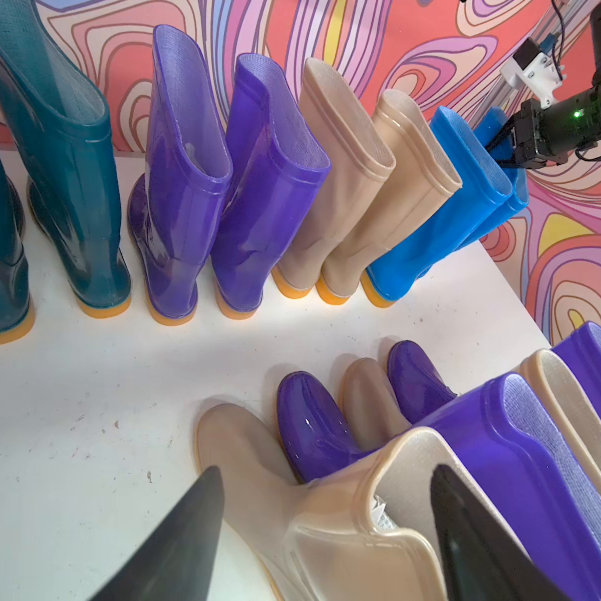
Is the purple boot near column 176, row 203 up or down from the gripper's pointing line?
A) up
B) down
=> A) up
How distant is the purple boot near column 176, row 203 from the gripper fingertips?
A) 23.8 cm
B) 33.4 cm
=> A) 23.8 cm
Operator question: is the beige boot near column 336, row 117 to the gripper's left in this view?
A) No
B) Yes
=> A) No
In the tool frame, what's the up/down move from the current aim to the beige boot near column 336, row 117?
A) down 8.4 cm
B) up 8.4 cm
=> B) up 8.4 cm
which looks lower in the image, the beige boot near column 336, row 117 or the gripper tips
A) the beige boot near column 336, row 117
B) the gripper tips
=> B) the gripper tips
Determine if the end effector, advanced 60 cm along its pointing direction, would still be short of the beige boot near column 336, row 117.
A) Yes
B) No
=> B) No
